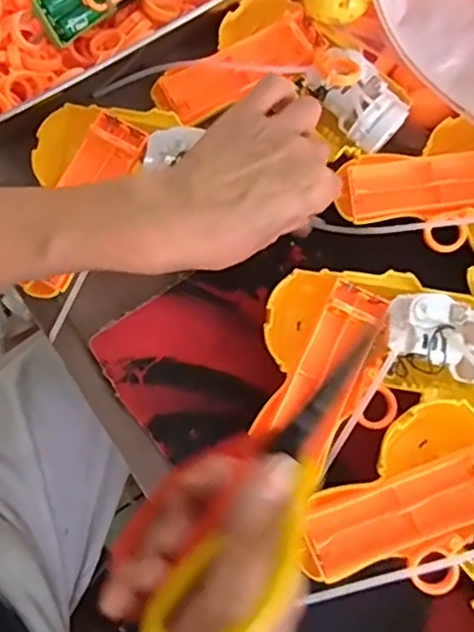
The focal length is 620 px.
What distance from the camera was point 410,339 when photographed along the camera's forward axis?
36.0 centimetres

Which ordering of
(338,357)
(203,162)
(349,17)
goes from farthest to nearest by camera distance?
(349,17) → (338,357) → (203,162)

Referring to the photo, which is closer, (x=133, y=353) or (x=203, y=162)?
(x=203, y=162)

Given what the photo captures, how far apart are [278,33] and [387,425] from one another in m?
0.260

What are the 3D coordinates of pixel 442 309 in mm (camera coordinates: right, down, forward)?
(114, -4, 364)

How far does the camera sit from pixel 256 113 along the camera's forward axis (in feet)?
1.089

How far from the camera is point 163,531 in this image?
0.876 feet

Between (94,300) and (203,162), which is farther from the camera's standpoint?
(94,300)

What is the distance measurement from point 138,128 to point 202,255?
0.387ft

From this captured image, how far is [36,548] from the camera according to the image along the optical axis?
1.519 feet

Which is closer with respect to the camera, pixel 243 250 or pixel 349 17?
pixel 243 250

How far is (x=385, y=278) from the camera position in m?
0.370

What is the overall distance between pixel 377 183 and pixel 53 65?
21.8 cm

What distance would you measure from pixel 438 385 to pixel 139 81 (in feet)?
0.899

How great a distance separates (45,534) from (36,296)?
8.19 inches

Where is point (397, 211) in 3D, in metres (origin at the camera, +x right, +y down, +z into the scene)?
(0.099, -0.066, 0.398)

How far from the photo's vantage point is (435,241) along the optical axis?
39.5cm

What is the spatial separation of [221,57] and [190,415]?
0.234 metres

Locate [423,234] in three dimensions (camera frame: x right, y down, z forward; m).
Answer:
(0.114, -0.051, 0.396)

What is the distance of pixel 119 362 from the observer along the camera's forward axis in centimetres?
36.7

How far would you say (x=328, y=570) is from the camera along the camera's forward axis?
1.118 feet

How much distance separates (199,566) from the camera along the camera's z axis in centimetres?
25.0

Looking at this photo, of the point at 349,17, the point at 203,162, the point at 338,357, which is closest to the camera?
the point at 203,162
